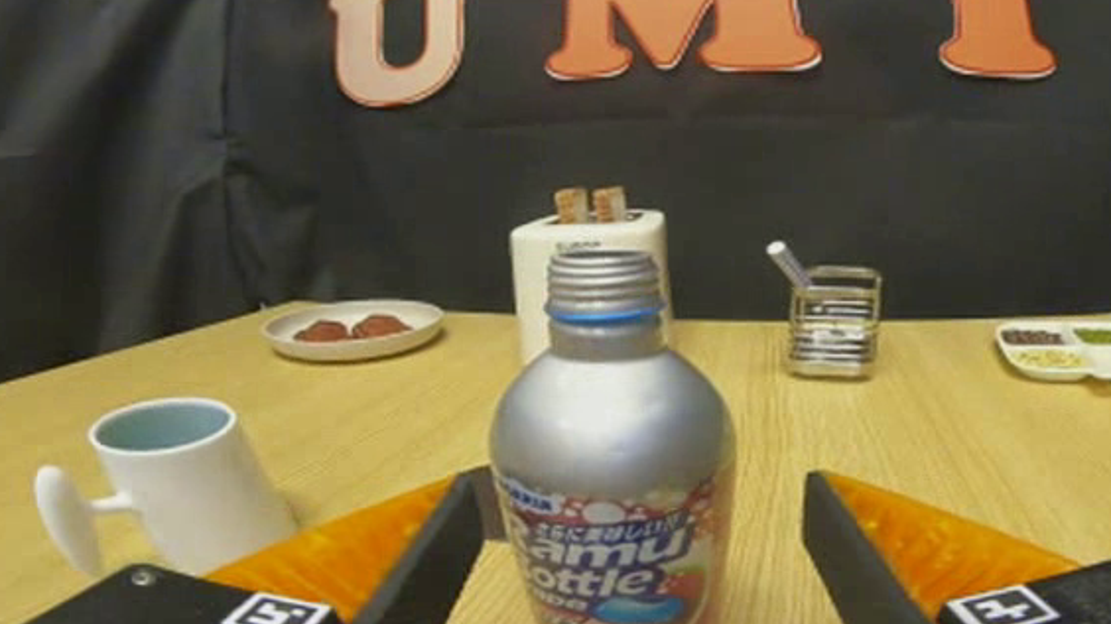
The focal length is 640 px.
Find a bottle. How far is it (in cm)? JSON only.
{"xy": [609, 424], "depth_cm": 16.2}
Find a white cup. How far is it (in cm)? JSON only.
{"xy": [180, 463], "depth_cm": 20.7}
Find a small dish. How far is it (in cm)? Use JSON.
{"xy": [320, 351], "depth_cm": 63.6}
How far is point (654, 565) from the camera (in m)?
0.167
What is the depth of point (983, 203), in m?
0.796
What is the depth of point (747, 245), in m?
0.899
